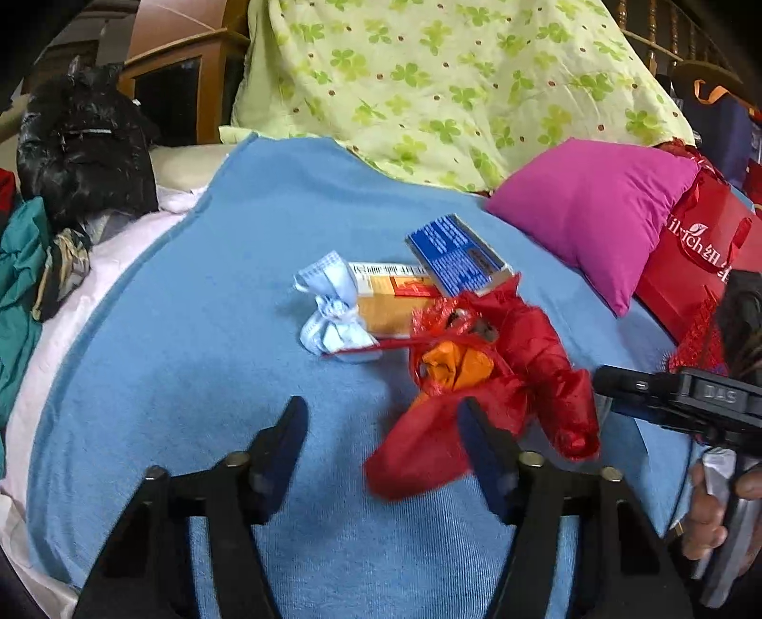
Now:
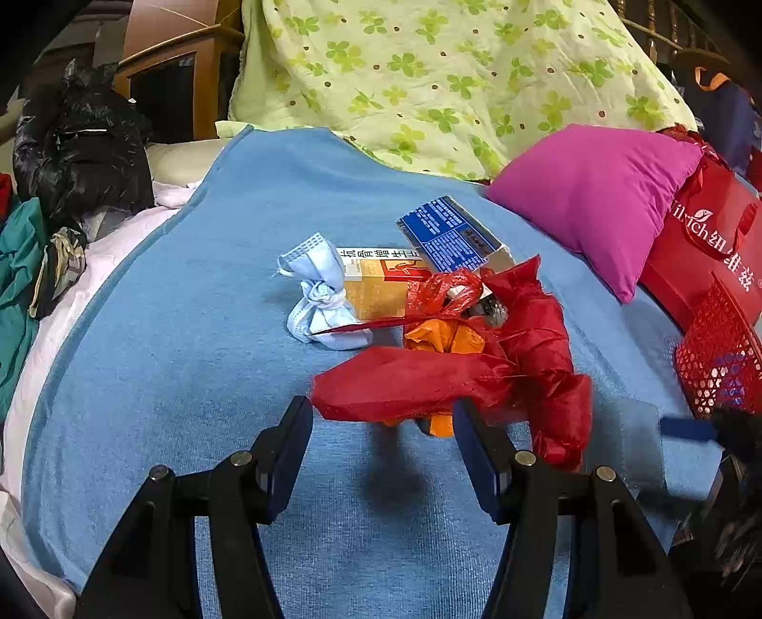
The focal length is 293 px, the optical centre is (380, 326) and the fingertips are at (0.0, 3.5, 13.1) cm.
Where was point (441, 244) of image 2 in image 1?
[448, 262]
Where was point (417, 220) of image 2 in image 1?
[425, 238]
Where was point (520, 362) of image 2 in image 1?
[525, 371]
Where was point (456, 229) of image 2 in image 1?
[462, 248]
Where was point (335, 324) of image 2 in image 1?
[348, 339]
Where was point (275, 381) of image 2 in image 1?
[290, 392]
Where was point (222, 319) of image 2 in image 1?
[234, 329]
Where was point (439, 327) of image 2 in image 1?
[452, 349]
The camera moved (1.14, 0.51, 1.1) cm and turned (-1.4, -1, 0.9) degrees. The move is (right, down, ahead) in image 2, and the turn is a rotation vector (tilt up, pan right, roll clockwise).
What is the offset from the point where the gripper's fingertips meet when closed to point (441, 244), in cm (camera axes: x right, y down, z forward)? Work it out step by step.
Same point in image 1: (448, 262)
Lens distortion: small
With the camera's turn undone = (448, 262) rotated by (1.4, 1, -0.9) degrees = (453, 253)
Disparity in x = 453 − 441 = 12 px
Pixels from centre = 453 − 380 = 73 px
Depth = (focal length × move right − pixels from centre × move ahead) ÷ disparity = (293 × 1.14 − 73 × 1.1) ÷ 12 = (334.02 − 80.3) ÷ 12 = 253.72 ÷ 12 = 21.1 cm
Right of the camera ≈ 4.6 cm
Down from the camera ≈ -6.2 cm
From the fingertips = (right, down, depth) − fingertips = (4.6, -6.2, 21.1) − (0.0, 3.5, 13.1) = (4.6, -9.7, 8.0) cm
Would closing now pinch that exact spot? no
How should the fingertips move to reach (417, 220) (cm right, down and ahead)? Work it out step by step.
Same point in image 1: (425, 238)
Lens distortion: small
With the camera's turn undone = (425, 238) rotated by (1.4, 1, -0.9) degrees = (429, 229)
Disparity in x = 429 − 417 = 12 px
Pixels from centre = 429 − 380 = 49 px
Depth = (focal length × move right − pixels from centre × move ahead) ÷ disparity = (293 × 1.14 − 49 × 1.1) ÷ 12 = (334.02 − 53.9) ÷ 12 = 280.12 ÷ 12 = 23.3 cm
Right of the camera ≈ 3.2 cm
Down from the camera ≈ -9.0 cm
From the fingertips = (right, down, depth) − fingertips = (3.2, -9.0, 23.3) − (0.0, 3.5, 13.1) = (3.2, -12.5, 10.2) cm
Would closing now pinch that exact spot? no
